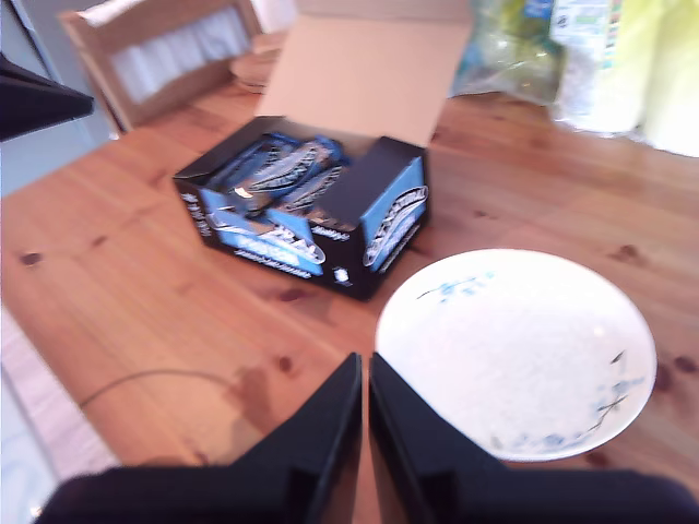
Less than 40 inches between the lens and the bowl @ [513, 354]? True or false? -> True.
Between the point at [676, 257] and the bowl @ [513, 354], how far is it? -> 7.6 inches.
Which one's nearer, the point at [517, 40] or the box @ [311, 209]? -> The box @ [311, 209].
